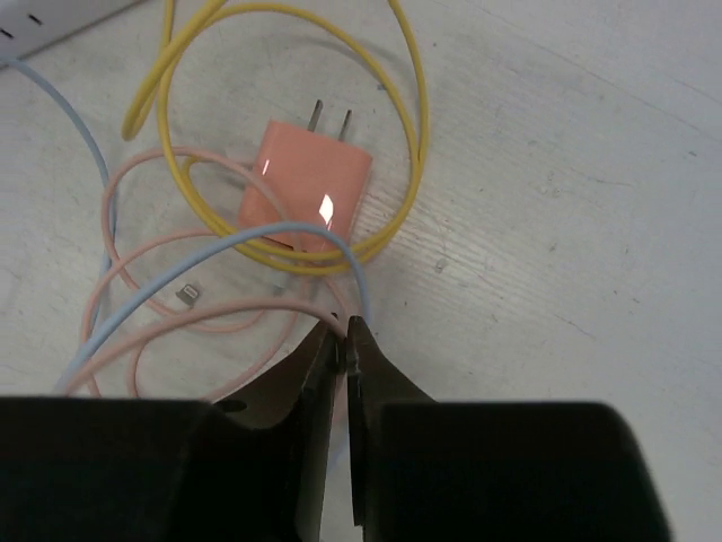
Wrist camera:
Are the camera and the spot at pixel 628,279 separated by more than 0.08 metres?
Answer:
yes
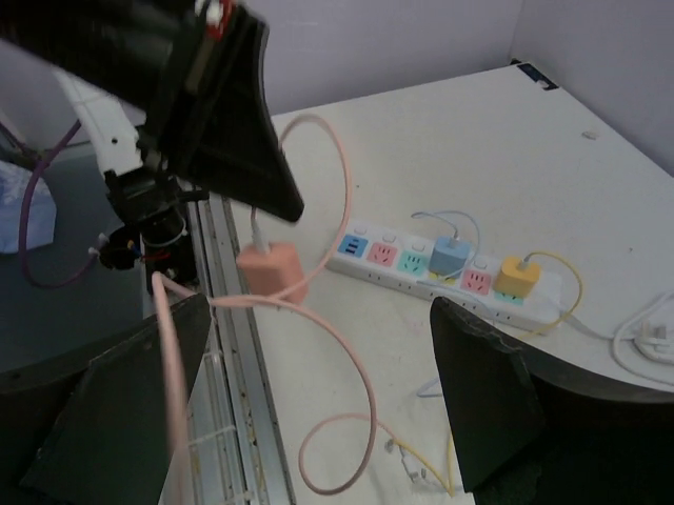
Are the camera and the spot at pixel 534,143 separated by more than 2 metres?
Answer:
no
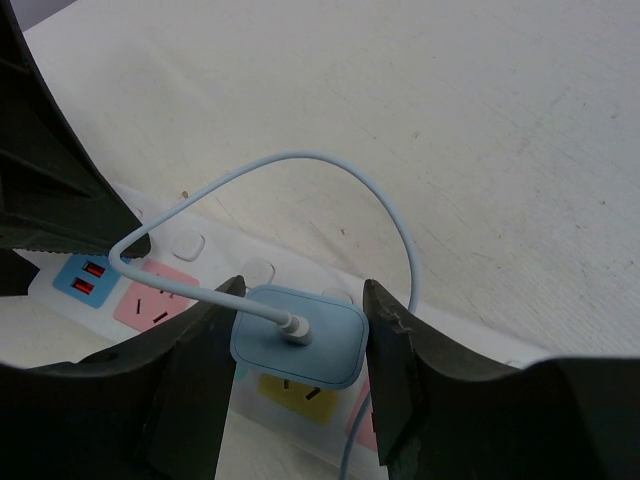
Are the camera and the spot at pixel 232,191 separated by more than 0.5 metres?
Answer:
no
